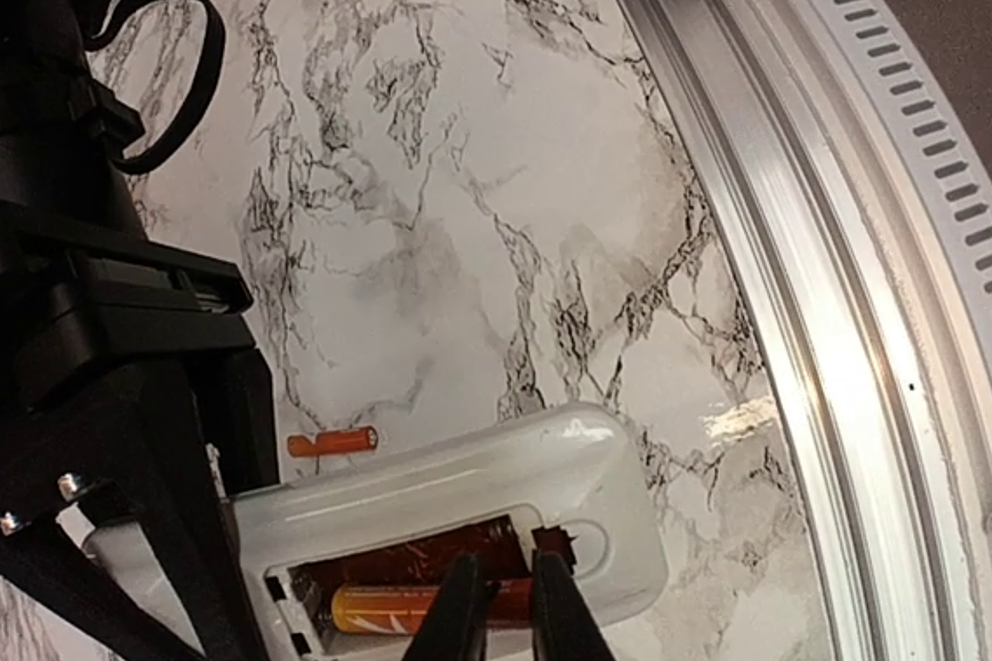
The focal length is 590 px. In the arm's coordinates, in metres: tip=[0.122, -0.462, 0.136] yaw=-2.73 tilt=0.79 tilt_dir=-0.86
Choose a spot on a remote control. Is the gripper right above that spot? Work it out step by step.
Remote control: at (509, 477)
Going straight down, the gripper lands at: (518, 572)
Error right in the image: about -0.002 m
Error up in the image: about 0.018 m
Image right, in the arm's axes = (cos(yaw), sin(yaw)) = (cos(-2.73), sin(-2.73)) = (-0.916, -0.400)
Image up, in the arm's axes = (-sin(yaw), cos(yaw)) = (0.400, -0.916)
Move = error right * image right + error up * image up = -0.002 * (-0.916, -0.400) + 0.018 * (0.400, -0.916) = (0.009, -0.016) m
New position = tip + move = (0.122, -0.462) + (0.009, -0.016) = (0.131, -0.478) m
Length of the move = sqrt(0.009^2 + (-0.016)^2) = 0.018 m
Lined up (within 0.02 m)? 0.018 < 0.02, so yes
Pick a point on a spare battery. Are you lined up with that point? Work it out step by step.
Spare battery: at (330, 440)
Going straight down, the gripper lands at: (518, 572)
Error right in the image: about -0.118 m
Error up in the image: about 0.031 m
Image right, in the arm's axes = (cos(yaw), sin(yaw)) = (cos(-2.73), sin(-2.73)) = (-0.916, -0.400)
Image up, in the arm's axes = (-sin(yaw), cos(yaw)) = (0.400, -0.916)
Move = error right * image right + error up * image up = -0.118 * (-0.916, -0.400) + 0.031 * (0.400, -0.916) = (0.120, 0.019) m
New position = tip + move = (0.122, -0.462) + (0.120, 0.019) = (0.242, -0.443) m
Length of the move = sqrt(0.120^2 + 0.019^2) = 0.121 m
Lined up (within 0.02 m)? 0.121 >= 0.02, so no
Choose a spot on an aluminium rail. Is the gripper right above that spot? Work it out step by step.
Aluminium rail: at (806, 190)
Going straight down, the gripper lands at: (518, 572)
Error right in the image: about 0.091 m
Error up in the image: about 0.118 m
Image right, in the arm's axes = (cos(yaw), sin(yaw)) = (cos(-2.73), sin(-2.73)) = (-0.916, -0.400)
Image up, in the arm's axes = (-sin(yaw), cos(yaw)) = (0.400, -0.916)
Move = error right * image right + error up * image up = 0.091 * (-0.916, -0.400) + 0.118 * (0.400, -0.916) = (-0.036, -0.144) m
New position = tip + move = (0.122, -0.462) + (-0.036, -0.144) = (0.086, -0.606) m
Length of the move = sqrt((-0.036)^2 + (-0.144)^2) = 0.148 m
Lined up (within 0.02 m)? 0.148 >= 0.02, so no
